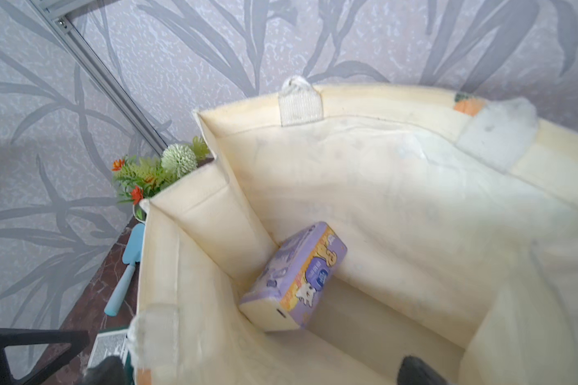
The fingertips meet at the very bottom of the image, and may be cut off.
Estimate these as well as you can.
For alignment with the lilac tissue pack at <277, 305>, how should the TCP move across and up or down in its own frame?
20 mm to the right, then 142 mm down
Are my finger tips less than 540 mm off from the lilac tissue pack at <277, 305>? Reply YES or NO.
YES
